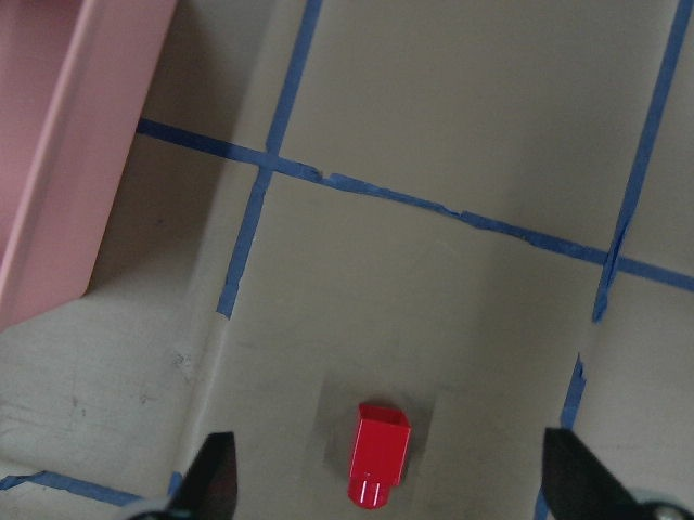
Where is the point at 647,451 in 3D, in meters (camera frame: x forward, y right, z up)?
(0.332, 0.198, -0.127)

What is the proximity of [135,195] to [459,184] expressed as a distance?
0.207m

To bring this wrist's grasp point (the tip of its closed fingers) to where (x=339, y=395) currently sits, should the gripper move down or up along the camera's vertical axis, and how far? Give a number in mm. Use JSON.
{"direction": "down", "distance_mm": 30}

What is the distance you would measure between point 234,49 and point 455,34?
141 millimetres

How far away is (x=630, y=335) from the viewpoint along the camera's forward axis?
33.0 centimetres

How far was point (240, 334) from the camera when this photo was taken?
0.323 m

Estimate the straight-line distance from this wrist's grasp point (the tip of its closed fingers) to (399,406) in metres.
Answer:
0.172

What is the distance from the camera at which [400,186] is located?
32.4cm

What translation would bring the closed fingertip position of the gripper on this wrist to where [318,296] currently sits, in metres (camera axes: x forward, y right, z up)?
(0.164, -0.032, 0.034)

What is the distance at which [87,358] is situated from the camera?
0.320 metres

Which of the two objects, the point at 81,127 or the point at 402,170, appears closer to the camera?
the point at 81,127

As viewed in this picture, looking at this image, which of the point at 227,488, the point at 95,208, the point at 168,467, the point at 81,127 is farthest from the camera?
the point at 168,467

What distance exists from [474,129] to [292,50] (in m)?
0.127

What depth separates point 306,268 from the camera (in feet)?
1.060

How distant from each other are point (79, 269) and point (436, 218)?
0.220m

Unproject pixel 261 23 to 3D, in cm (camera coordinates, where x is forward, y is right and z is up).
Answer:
(31.9, -5.5, 15.0)

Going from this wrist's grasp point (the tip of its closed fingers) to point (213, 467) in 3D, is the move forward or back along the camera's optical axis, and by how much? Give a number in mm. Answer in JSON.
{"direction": "back", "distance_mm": 36}

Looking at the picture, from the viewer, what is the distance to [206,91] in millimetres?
319

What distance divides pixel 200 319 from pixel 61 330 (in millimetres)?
88

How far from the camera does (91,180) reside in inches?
10.86

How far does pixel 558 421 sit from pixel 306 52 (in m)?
0.289

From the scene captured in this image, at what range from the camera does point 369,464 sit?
0.295m

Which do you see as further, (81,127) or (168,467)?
(168,467)

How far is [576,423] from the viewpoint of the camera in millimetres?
330

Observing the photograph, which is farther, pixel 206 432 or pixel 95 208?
pixel 206 432

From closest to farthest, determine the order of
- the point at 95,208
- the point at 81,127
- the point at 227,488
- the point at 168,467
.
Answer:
the point at 227,488 < the point at 81,127 < the point at 95,208 < the point at 168,467

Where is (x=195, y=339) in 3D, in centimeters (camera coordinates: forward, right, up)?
(32.2, -9.8, -5.1)
